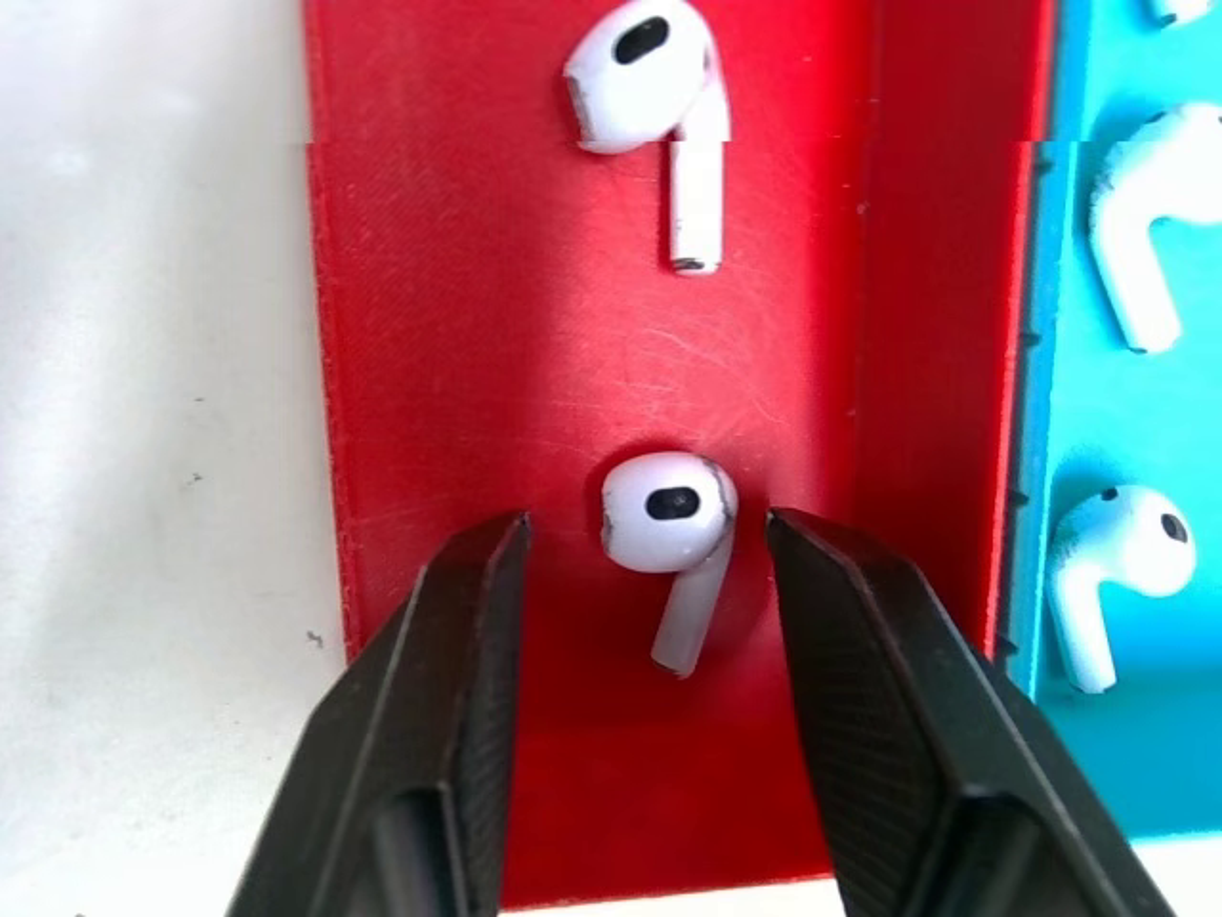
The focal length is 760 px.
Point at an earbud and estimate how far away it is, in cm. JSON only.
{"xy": [669, 501], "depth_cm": 9.8}
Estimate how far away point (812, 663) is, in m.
0.081
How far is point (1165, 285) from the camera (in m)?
0.109
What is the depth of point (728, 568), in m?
0.106
